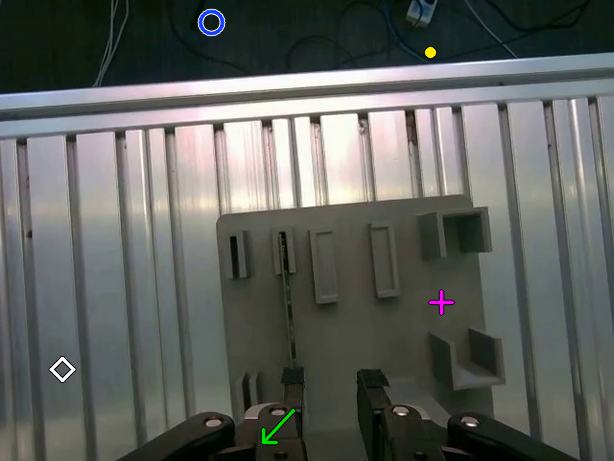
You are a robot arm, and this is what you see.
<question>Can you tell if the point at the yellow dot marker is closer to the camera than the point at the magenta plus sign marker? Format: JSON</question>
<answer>{"result": false}</answer>
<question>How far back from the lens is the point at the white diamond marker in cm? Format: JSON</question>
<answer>{"result_cm": 29.7}</answer>
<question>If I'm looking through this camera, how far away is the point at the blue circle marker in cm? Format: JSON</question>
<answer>{"result_cm": 113.8}</answer>
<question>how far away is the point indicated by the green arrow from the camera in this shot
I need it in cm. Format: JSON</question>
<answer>{"result_cm": 9.5}</answer>
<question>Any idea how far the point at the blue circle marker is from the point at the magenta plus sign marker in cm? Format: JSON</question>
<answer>{"result_cm": 115.7}</answer>
